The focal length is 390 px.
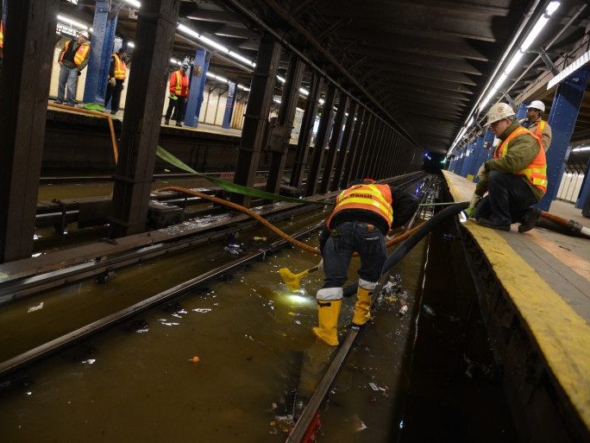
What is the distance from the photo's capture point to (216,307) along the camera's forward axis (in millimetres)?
3937

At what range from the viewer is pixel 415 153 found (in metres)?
43.1

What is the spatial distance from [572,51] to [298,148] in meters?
6.39

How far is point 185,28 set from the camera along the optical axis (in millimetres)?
11603

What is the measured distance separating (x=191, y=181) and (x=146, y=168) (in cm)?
625

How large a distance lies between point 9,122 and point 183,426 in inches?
112

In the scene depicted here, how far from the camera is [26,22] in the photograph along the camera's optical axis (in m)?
3.07

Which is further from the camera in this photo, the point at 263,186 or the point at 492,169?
the point at 263,186

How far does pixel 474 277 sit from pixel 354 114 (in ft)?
29.9

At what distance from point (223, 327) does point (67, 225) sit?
3363 millimetres

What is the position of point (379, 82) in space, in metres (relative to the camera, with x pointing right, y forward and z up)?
(2.97, 13.83, 4.91)

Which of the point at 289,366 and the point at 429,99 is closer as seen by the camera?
the point at 289,366

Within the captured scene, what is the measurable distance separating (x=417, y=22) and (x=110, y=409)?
8601mm

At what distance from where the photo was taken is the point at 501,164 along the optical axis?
5201 millimetres

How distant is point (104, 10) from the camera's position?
42.3 ft

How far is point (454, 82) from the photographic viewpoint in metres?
12.7

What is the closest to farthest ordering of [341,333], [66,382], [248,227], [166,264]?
[66,382]
[341,333]
[166,264]
[248,227]

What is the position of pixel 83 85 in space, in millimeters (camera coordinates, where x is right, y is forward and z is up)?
(-12338, 22456, 7888)

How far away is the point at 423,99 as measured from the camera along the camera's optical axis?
16560mm

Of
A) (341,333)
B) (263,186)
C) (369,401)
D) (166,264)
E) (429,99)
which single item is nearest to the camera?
(369,401)

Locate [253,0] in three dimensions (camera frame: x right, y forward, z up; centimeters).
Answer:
(-68, 632, 359)

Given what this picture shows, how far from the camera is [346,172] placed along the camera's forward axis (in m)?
14.8
